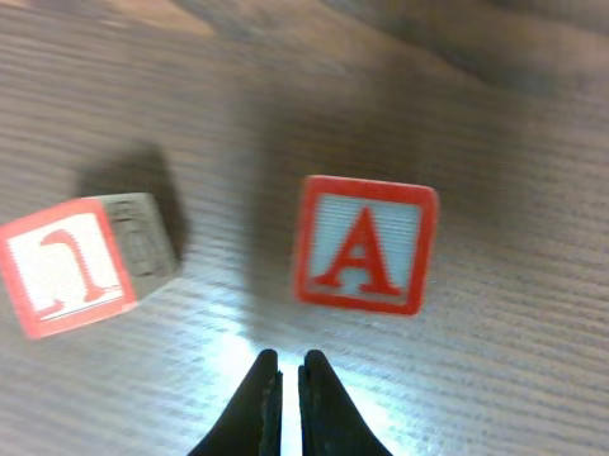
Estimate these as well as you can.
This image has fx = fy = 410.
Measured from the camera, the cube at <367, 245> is 9.4 cm away.
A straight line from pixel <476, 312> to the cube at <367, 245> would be 5.2 cm long.
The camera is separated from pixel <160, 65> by 12.3 cm.
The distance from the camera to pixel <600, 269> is 12.0 cm.
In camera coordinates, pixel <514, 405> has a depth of 12.6 cm.
